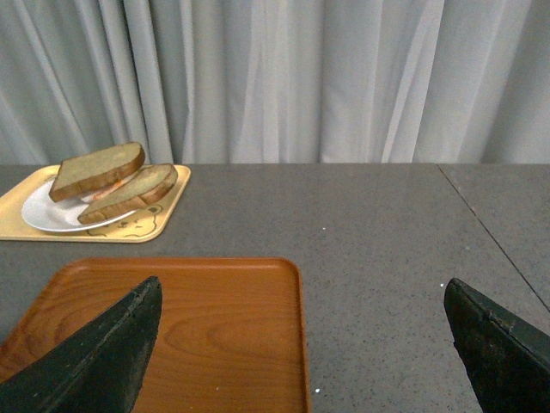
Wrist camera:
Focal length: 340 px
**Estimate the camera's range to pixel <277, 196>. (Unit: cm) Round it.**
60 cm

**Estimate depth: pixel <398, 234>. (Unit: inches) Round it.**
20 in

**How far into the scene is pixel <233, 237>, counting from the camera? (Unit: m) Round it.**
0.50 m

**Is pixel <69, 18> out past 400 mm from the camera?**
Yes

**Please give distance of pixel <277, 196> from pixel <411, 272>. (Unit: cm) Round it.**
26 cm

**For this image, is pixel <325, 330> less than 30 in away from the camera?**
Yes

